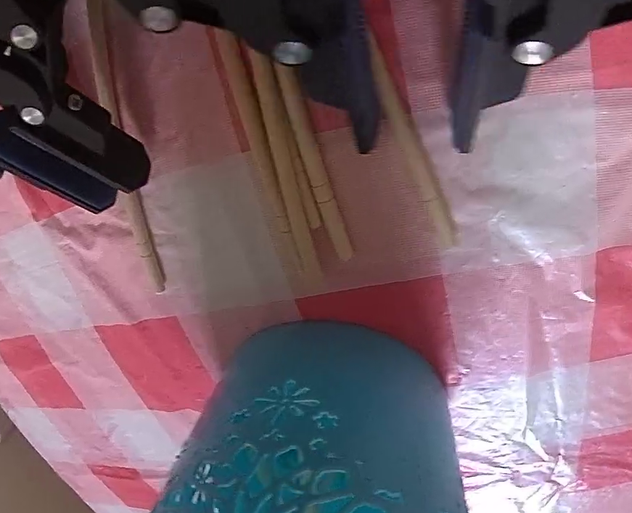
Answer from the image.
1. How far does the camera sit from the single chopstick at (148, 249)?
approximately 0.168m
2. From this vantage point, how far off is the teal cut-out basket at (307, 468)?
approximately 0.107m
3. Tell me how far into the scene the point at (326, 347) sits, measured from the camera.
approximately 0.155m
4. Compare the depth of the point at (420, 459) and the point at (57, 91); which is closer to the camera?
the point at (57, 91)
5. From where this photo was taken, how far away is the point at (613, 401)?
approximately 0.165m
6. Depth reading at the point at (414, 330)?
approximately 0.164m
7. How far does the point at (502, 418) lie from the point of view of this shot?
approximately 0.181m
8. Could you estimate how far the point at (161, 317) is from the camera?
approximately 0.185m
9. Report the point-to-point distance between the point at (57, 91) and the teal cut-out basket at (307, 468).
approximately 0.118m
